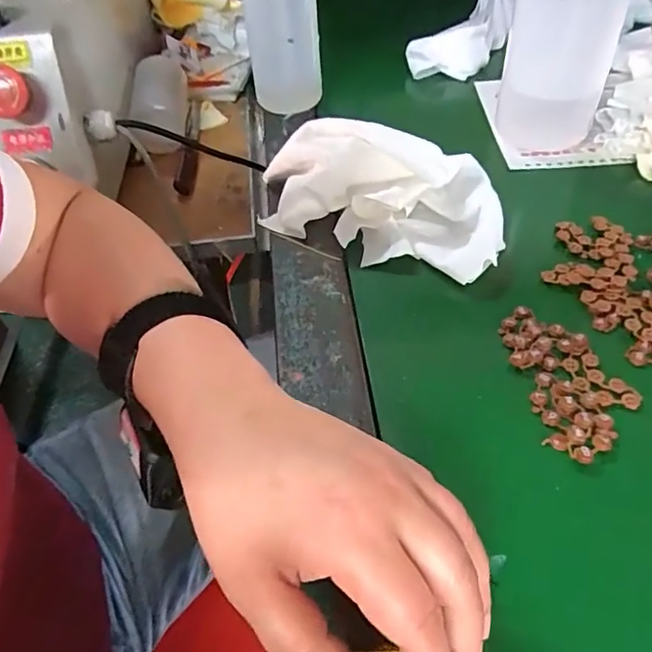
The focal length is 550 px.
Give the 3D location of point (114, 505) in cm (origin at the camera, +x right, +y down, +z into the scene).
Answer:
(-16.8, 14.3, 43.7)

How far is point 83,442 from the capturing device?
18.46 inches

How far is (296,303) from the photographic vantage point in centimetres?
35.2

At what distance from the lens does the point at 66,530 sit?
352 mm

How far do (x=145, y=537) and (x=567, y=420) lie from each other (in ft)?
1.093

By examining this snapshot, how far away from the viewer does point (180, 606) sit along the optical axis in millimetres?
459

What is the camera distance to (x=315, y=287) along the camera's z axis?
14.09 inches

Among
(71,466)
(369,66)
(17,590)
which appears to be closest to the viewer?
(17,590)

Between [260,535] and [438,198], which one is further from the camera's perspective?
[438,198]

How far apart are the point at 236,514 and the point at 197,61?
2.379ft

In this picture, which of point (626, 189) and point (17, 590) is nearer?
point (17, 590)

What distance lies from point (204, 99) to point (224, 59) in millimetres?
127

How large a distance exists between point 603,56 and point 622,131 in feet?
0.289

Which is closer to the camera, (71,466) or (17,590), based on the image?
(17,590)

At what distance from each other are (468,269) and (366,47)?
44.1 centimetres

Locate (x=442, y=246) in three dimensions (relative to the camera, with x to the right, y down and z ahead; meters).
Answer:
(0.080, -0.055, 0.378)

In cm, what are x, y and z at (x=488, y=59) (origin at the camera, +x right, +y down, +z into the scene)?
(16.8, -27.6, 56.9)

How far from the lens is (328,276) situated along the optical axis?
363mm

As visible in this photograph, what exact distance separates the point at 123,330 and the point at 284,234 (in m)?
0.164

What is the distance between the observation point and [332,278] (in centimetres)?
36.1

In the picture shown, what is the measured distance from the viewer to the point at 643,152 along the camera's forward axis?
1.402ft

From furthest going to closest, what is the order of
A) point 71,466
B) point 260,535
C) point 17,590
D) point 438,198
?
point 71,466
point 438,198
point 17,590
point 260,535

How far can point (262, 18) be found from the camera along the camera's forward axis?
0.467 m
